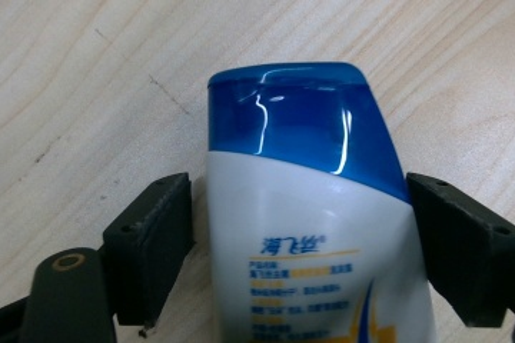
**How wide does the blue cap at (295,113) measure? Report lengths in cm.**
approximately 2.6 cm

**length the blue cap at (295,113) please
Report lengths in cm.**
approximately 4.7 cm

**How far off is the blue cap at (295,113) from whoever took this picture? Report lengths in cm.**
approximately 7.3 cm

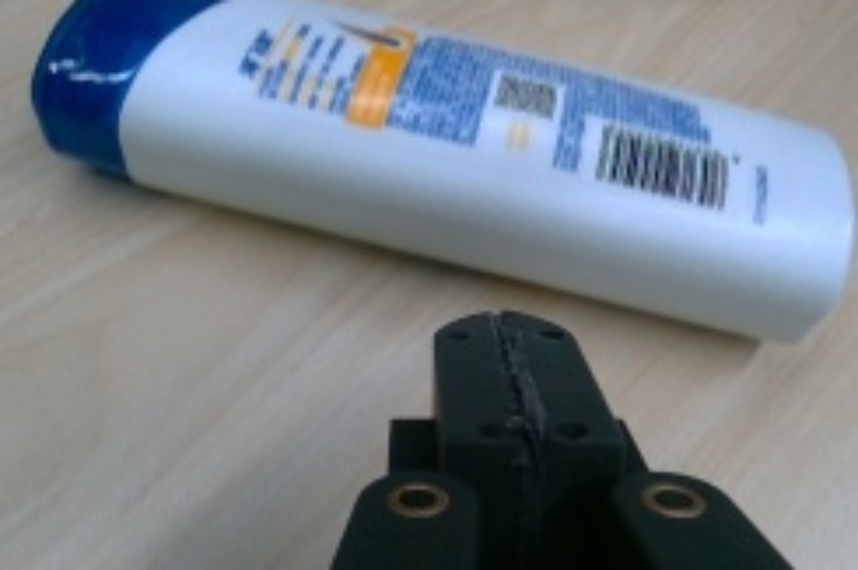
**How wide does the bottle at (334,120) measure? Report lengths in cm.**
approximately 4.7 cm

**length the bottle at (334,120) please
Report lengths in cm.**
approximately 16.8 cm

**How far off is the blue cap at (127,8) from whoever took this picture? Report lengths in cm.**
approximately 15.8 cm

